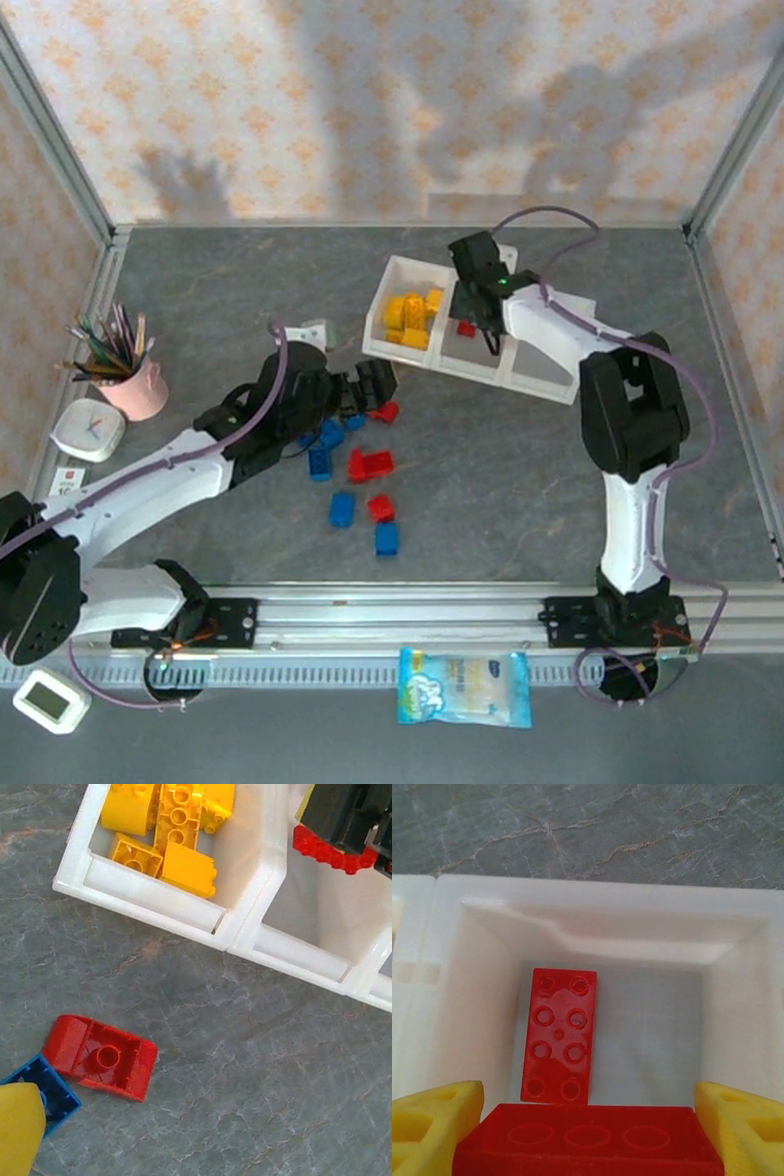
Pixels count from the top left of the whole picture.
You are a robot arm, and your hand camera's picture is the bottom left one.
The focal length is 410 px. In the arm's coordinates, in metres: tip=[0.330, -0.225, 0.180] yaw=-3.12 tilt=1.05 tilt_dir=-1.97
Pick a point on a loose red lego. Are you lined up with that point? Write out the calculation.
Loose red lego: at (102, 1058)
Where the gripper would land, going straight down: (62, 1131)
Error right in the picture ~ 0.011 m
Error up in the picture ~ 0.037 m
Picture right, in the arm's axes = (cos(yaw), sin(yaw)) = (cos(-3.12), sin(-3.12)) = (-1.000, -0.022)
Picture up, in the arm's axes = (-sin(yaw), cos(yaw)) = (0.022, -1.000)
Move = error right * picture right + error up * picture up = 0.011 * (-1.000, -0.022) + 0.037 * (0.022, -1.000) = (-0.010, -0.037) m
Target = tip + move = (0.330, -0.225) + (-0.010, -0.037) = (0.320, -0.262) m
Length of the move = sqrt((-0.010)**2 + (-0.037)**2) = 0.038 m
Lined up (within 0.02 m)? 0.038 >= 0.02, so no
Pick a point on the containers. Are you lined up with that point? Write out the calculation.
Containers: at (167, 905)
Where the gripper would land, going straight down: (62, 1131)
Error right in the picture ~ 0.033 m
Error up in the picture ~ 0.132 m
Picture right, in the arm's axes = (cos(yaw), sin(yaw)) = (cos(-3.12), sin(-3.12)) = (-1.000, -0.022)
Picture up, in the arm's axes = (-sin(yaw), cos(yaw)) = (0.022, -1.000)
Move = error right * picture right + error up * picture up = 0.033 * (-1.000, -0.022) + 0.132 * (0.022, -1.000) = (-0.030, -0.133) m
Target = tip + move = (0.330, -0.225) + (-0.030, -0.133) = (0.300, -0.358) m
Length of the move = sqrt((-0.030)**2 + (-0.133)**2) = 0.136 m
Lined up (within 0.02 m)? 0.136 >= 0.02, so no
